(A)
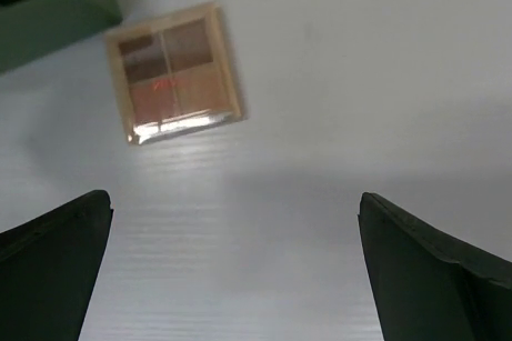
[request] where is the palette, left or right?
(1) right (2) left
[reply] (2)
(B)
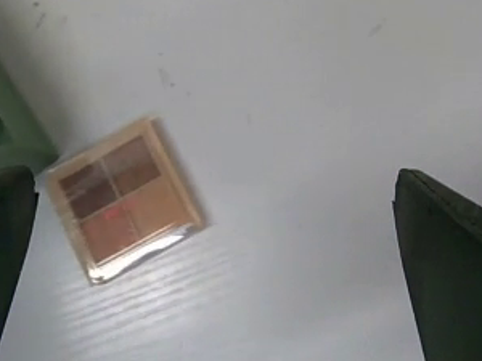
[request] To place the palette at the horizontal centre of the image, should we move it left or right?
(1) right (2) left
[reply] (1)
